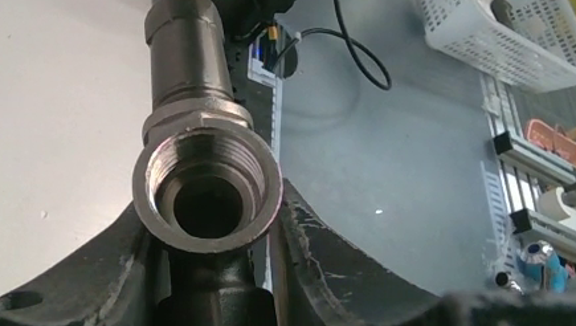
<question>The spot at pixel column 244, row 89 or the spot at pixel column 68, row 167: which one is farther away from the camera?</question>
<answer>spot at pixel column 244, row 89</answer>
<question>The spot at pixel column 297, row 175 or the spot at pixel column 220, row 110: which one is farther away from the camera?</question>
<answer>spot at pixel column 297, row 175</answer>
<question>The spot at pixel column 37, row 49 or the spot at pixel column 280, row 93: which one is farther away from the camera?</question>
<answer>spot at pixel column 280, row 93</answer>
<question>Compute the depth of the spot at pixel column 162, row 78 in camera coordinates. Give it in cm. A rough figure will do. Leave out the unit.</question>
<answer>13</answer>
